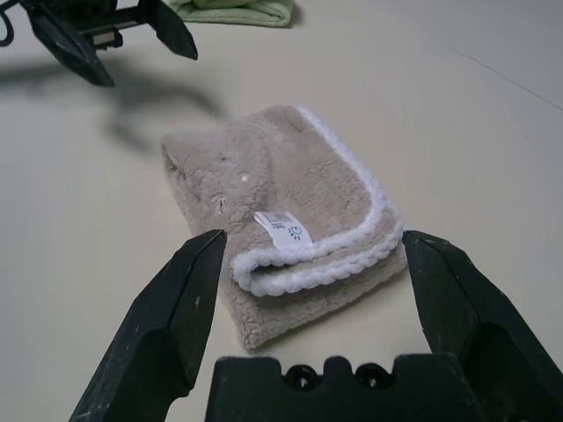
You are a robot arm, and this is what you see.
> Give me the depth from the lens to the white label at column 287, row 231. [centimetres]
20.2 cm
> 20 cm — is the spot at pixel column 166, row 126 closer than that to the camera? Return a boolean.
false
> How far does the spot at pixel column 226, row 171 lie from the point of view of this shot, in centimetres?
23.2 cm
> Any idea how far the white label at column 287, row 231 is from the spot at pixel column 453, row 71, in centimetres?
37.8 cm
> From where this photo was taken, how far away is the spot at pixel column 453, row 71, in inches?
17.4 in
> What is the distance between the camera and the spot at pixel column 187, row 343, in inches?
3.4 in
